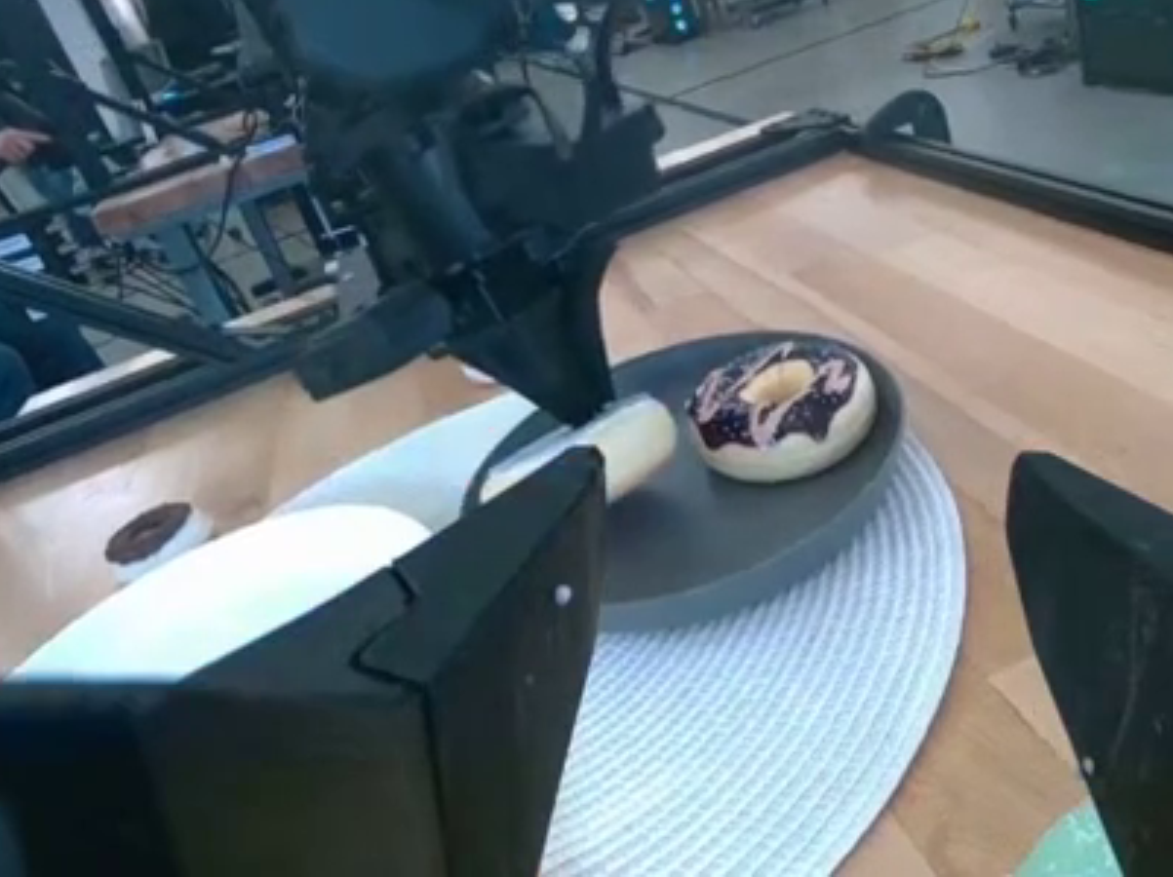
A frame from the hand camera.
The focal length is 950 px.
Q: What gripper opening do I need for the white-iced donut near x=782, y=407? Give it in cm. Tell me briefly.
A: In reality, the white-iced donut near x=782, y=407 is 7.7 centimetres wide.
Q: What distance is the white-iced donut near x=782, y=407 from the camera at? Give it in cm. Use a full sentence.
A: The white-iced donut near x=782, y=407 appears at a camera distance of 39.1 centimetres.
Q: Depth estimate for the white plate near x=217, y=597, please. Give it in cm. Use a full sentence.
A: Seen from the camera, the white plate near x=217, y=597 lies at a depth of 40.0 centimetres.
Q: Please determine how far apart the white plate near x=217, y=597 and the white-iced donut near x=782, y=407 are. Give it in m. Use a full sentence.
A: Measured point to point, the white plate near x=217, y=597 and the white-iced donut near x=782, y=407 are 0.252 metres apart.
